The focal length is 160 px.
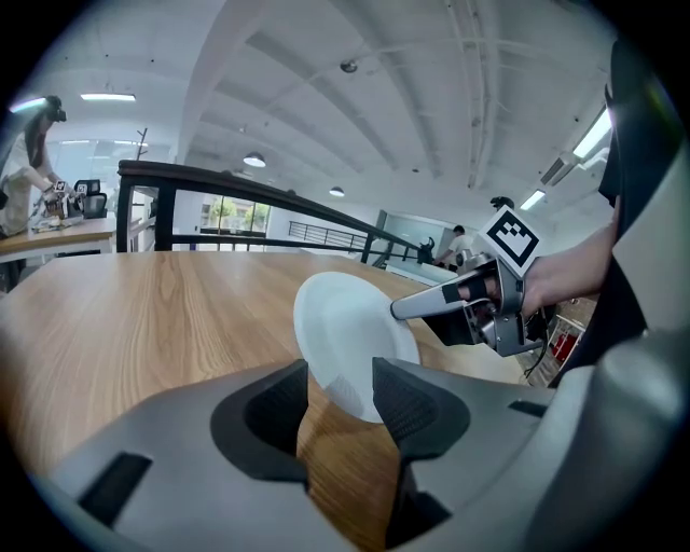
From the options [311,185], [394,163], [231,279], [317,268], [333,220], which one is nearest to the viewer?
[231,279]

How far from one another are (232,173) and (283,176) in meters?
2.72

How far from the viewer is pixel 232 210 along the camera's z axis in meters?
7.05

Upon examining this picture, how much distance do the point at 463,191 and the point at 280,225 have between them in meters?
8.97

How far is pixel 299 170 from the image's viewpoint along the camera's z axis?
6.70m

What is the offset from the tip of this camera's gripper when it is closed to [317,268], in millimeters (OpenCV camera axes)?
(-97, -85, 446)

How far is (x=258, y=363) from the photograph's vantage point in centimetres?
14.5

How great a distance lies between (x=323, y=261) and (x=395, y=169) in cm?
651.9

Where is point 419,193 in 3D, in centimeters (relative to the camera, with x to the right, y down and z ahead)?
(285.2, -317.3, 541.5)

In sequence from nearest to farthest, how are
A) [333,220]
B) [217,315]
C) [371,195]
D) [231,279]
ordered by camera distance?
[217,315] → [231,279] → [333,220] → [371,195]

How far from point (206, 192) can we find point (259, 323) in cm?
58.3

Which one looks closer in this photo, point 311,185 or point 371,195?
point 371,195

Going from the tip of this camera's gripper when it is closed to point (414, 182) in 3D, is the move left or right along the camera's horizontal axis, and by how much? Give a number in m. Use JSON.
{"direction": "right", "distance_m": 2.650}

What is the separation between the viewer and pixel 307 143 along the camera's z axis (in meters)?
4.60

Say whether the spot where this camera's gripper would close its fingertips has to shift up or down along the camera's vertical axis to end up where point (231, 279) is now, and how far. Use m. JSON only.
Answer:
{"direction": "up", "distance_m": 0.050}

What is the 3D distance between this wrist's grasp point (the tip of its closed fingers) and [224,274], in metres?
0.35

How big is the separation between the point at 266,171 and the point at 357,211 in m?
4.58

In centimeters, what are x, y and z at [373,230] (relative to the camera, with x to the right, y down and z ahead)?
(28.3, -45.5, 150.2)

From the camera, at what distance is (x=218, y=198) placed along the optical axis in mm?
6235

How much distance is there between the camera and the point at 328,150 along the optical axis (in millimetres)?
4700

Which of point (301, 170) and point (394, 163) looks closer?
point (394, 163)

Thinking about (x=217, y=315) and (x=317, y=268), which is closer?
(x=217, y=315)

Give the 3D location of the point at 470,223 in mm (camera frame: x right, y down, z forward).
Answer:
(4393, -1890, 4697)

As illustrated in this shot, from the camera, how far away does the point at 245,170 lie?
18.623ft

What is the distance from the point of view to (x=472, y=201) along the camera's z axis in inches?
173.52

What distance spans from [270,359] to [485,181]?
20.878ft

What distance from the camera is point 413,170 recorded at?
12.155 ft
